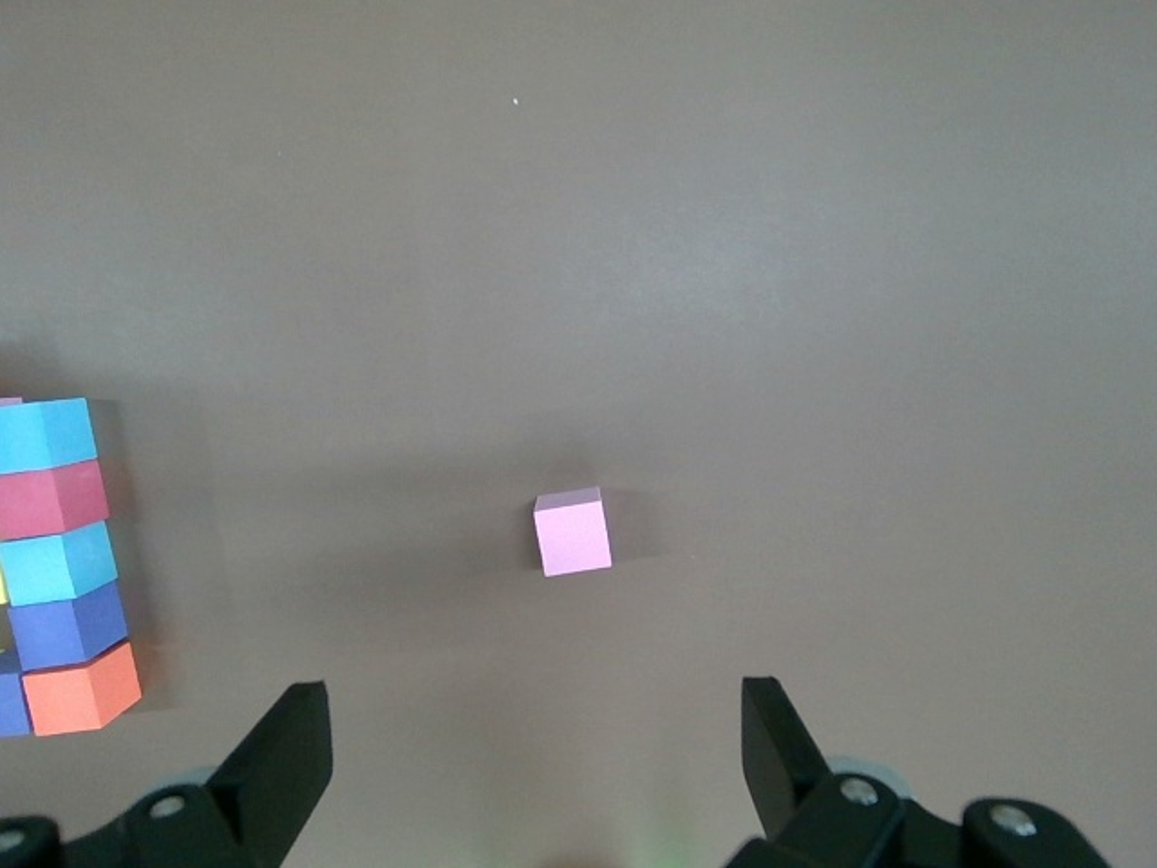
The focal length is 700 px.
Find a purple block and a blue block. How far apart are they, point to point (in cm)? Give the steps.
Purple block: at (69, 632), depth ≈ 63.0 cm
Blue block: at (55, 568), depth ≈ 62.3 cm
Gap across the image ≈ 5.9 cm
Depth gap = 63.0 - 62.3 = 0.7 cm
Total distance = sqrt(gap across the image^2 + depth gap^2) = sqrt(5.9^2 + 0.7^2) = 5.9 cm
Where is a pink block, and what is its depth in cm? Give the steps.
Pixel: (568, 516)
Edges: (565, 493), (578, 570)
Apparent span = sqrt((578 - 565)^2 + (570 - 493)^2) = 78 px
True span ≈ 6.9 cm
Depth = focal length * true span / apparent span = 700 * 6.9 / 78 = 61.9 cm
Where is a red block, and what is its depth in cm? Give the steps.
Pixel: (62, 498)
Edges: (45, 471), (55, 532)
Apparent span = sqrt((55 - 45)^2 + (532 - 471)^2) = 62 px
True span ≈ 5.5 cm
Depth = focal length * true span / apparent span = 700 * 5.5 / 62 = 62.1 cm
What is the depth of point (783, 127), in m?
0.62
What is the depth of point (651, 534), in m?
0.67
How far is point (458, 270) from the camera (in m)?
0.64
